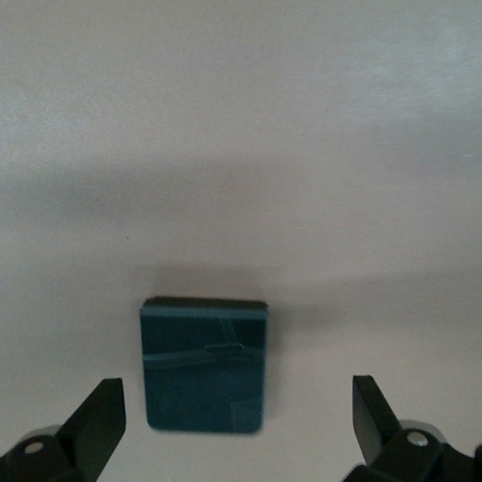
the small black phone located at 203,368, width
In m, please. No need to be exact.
0.07m
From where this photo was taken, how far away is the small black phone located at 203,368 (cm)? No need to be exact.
22cm
